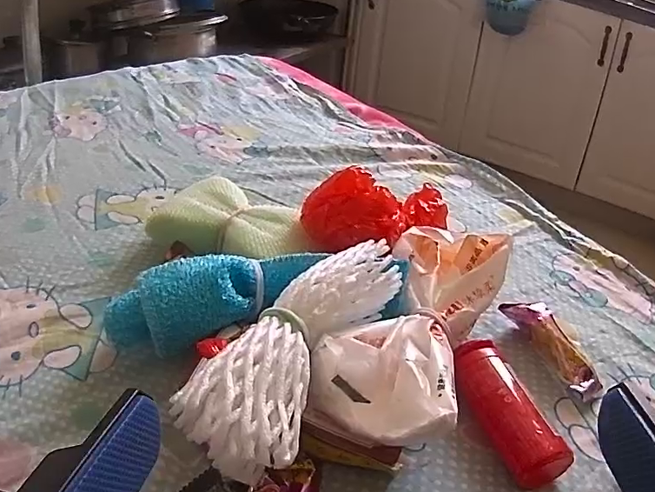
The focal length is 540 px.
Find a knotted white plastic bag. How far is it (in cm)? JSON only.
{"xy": [387, 376], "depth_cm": 22.8}
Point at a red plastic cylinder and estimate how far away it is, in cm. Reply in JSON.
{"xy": [511, 409], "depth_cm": 26.0}
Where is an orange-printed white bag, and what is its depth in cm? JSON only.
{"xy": [459, 268], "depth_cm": 32.3}
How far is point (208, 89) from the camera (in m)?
0.65
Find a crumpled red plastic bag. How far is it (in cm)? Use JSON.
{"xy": [363, 211], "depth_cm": 34.7}
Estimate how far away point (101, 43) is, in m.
1.02
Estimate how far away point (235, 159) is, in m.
0.50
